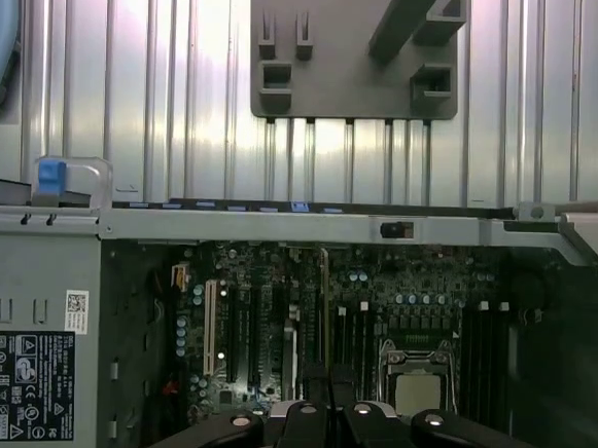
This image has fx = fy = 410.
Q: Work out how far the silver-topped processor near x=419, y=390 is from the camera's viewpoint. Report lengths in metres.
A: 0.384 m
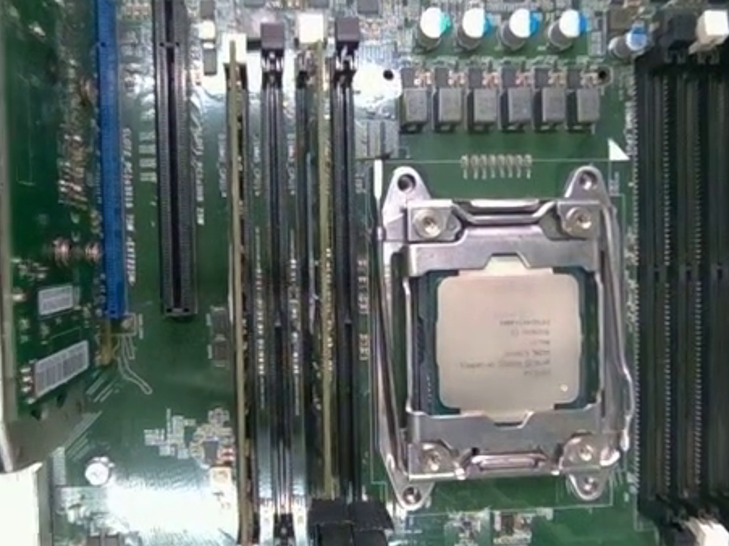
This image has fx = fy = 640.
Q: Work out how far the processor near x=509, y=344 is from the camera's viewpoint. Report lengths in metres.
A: 0.192 m
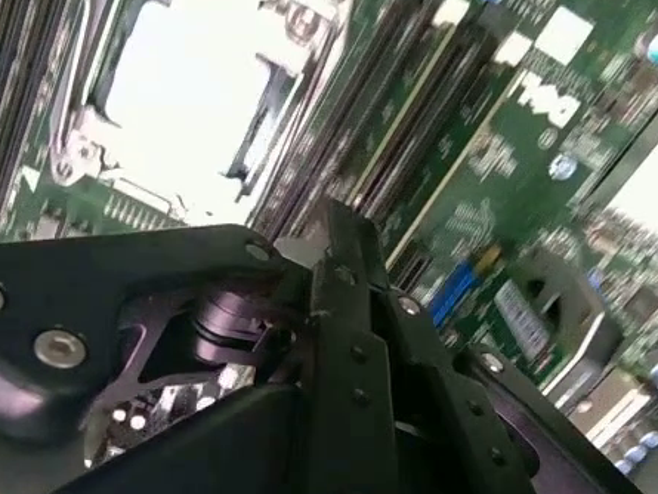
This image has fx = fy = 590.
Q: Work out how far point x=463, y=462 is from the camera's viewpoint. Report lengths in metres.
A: 0.084 m
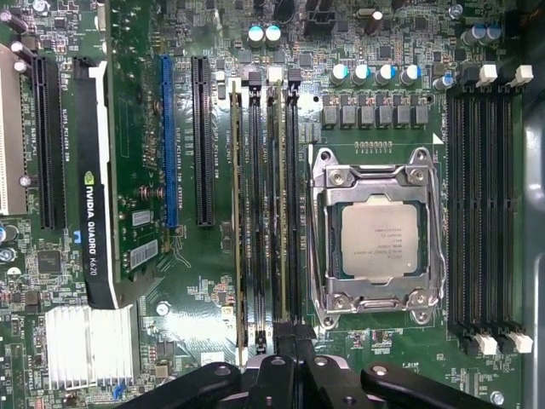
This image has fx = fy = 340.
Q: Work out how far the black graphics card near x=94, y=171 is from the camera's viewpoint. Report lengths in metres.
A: 0.117 m
